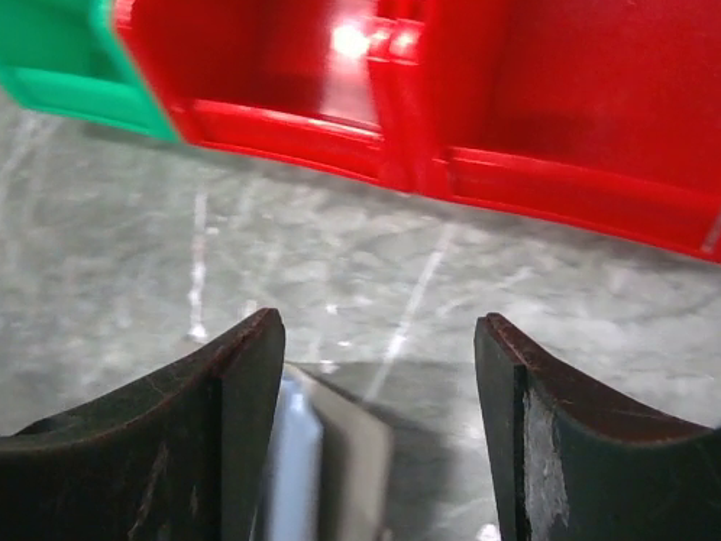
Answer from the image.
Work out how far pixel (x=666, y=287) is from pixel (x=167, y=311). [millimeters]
Straight line: 255 mm.
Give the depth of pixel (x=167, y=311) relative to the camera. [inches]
Depth: 12.9 in.
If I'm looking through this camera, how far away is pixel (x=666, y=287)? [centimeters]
Pixel (x=666, y=287) sits about 21.3 cm away.
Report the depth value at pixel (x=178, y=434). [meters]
I'd say 0.085 m.
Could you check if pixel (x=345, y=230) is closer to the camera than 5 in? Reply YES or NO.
NO
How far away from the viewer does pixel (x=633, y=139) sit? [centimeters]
Roughly 21.4 cm from the viewpoint.
